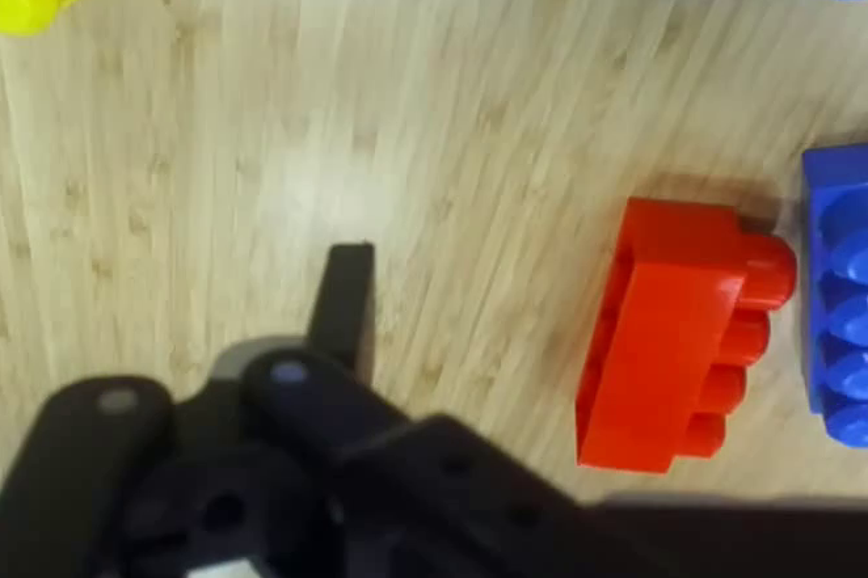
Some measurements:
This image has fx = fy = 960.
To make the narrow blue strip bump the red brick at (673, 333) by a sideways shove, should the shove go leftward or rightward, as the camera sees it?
leftward
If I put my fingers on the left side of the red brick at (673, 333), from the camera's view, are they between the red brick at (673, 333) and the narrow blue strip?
no
